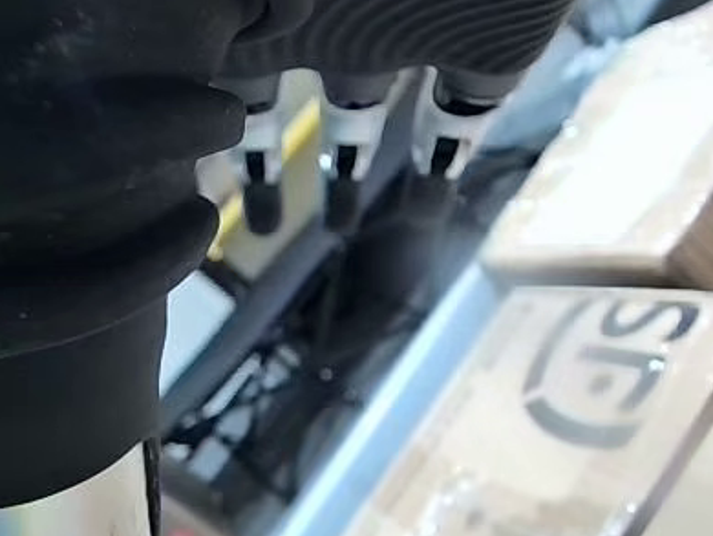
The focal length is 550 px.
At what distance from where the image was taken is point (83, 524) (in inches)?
2.75

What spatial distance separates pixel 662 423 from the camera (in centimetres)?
19.4

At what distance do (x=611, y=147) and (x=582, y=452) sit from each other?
0.565ft

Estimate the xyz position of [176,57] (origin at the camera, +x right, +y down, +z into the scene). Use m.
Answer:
(-0.018, -0.021, 0.054)

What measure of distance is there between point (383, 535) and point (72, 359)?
0.21 metres

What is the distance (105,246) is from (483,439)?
0.701 feet

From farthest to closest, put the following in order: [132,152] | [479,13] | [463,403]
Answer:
[463,403] → [479,13] → [132,152]

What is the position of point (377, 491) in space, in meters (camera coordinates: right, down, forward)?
(0.010, 0.105, 0.263)

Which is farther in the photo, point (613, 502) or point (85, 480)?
point (613, 502)

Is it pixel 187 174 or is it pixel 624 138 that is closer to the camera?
pixel 187 174

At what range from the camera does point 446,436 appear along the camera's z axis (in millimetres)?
257

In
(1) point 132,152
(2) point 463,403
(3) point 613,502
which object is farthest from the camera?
(2) point 463,403

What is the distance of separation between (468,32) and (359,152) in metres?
0.07

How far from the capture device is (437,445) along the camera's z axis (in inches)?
10.12

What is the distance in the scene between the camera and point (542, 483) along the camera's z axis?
0.21 metres

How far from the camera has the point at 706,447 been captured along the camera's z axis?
18.1cm

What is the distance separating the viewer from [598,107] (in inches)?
13.73

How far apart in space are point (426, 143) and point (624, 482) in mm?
126

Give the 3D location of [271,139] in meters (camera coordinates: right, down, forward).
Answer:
(-0.022, -0.033, 0.143)

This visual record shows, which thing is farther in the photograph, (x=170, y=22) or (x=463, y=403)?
(x=463, y=403)

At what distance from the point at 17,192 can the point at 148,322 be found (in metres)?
0.03

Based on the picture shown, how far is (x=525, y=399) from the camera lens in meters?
0.24

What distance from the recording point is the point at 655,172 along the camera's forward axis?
0.28m
